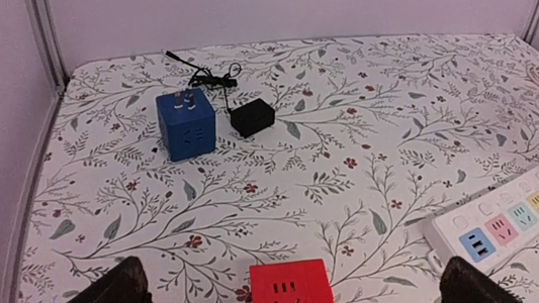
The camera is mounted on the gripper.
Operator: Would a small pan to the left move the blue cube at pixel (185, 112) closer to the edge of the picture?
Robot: no
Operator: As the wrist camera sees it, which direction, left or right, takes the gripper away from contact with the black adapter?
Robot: right
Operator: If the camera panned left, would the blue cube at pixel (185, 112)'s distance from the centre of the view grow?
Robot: no
